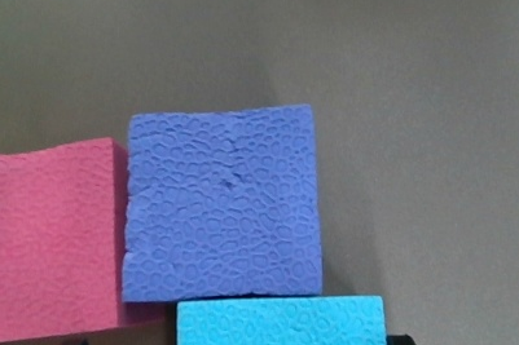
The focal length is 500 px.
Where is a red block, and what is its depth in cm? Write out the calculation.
Pixel: (26, 244)
Endpoints: (18, 154), (40, 336)
Size in the image = sqrt((40 - 18)**2 + (336 - 154)**2) = 183 px
Real size ~ 5.5 cm
Depth = focal length * real size / size in the image = 500 * 5.5 / 183 = 15.0 cm
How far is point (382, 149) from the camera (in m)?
0.211
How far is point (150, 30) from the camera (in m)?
0.232
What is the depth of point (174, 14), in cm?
23.3
